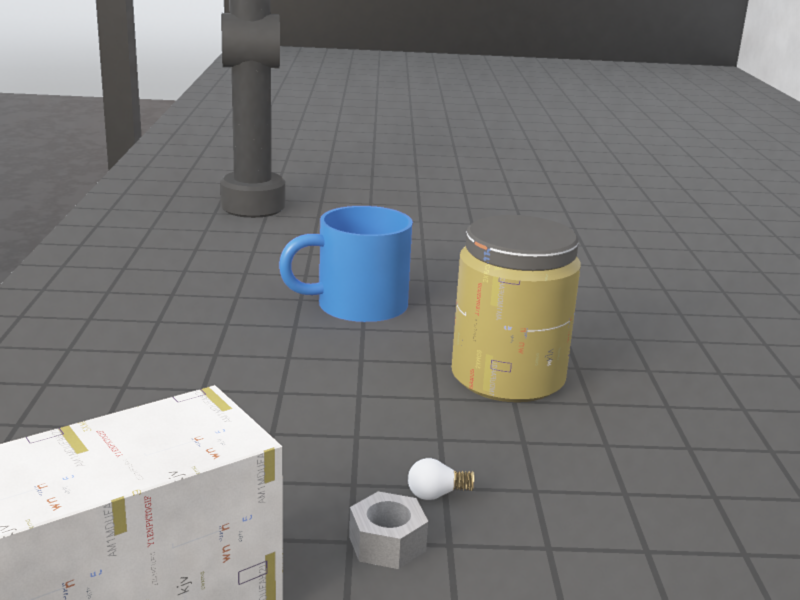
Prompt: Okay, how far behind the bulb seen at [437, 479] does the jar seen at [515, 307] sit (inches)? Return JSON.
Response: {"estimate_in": 3.6}

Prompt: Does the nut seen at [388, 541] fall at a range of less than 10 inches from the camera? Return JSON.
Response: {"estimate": false}

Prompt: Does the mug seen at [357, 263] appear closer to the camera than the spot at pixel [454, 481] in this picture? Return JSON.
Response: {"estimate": false}

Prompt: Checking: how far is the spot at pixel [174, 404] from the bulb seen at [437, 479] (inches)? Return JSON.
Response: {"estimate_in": 6.7}

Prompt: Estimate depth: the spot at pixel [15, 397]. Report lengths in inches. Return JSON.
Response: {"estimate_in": 26.6}

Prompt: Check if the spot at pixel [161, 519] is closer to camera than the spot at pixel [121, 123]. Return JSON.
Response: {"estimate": true}

